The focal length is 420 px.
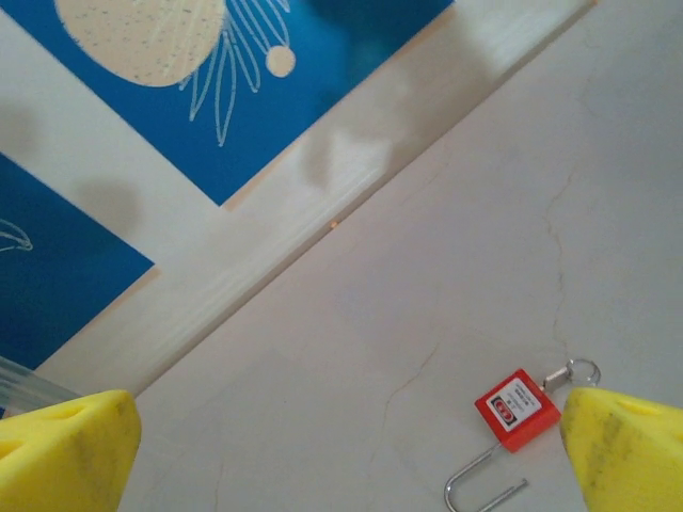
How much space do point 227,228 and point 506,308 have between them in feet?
1.291

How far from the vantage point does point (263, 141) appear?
0.556m

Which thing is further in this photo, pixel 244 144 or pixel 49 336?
pixel 49 336

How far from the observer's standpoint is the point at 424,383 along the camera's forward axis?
37.4cm

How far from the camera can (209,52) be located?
1.601 ft

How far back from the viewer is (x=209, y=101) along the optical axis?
51.3cm

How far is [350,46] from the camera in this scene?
20.96 inches

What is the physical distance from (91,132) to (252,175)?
19.6cm

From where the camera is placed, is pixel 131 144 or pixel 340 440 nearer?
pixel 340 440

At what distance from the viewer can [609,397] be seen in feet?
0.272

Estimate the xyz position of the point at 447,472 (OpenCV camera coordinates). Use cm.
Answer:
(8.0, 16.4, 31.5)

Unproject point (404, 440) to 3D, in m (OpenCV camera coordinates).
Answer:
(0.053, 0.155, 0.351)

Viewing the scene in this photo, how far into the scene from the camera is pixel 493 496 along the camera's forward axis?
0.288m

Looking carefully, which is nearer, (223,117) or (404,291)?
(404,291)

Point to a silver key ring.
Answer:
(582, 371)

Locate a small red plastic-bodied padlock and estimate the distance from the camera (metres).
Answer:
(518, 411), 0.293 metres

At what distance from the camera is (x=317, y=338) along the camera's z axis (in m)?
0.493

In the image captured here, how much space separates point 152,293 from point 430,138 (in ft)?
1.545

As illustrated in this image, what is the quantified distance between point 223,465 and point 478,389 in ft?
0.956
